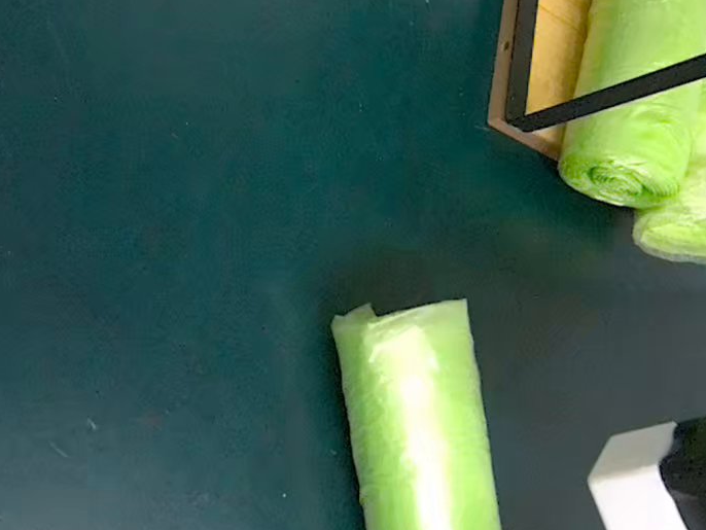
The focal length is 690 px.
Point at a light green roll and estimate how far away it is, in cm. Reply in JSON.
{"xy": [422, 495], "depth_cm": 23.5}
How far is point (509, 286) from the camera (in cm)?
32.2
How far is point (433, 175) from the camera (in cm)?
30.5
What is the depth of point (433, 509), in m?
0.234
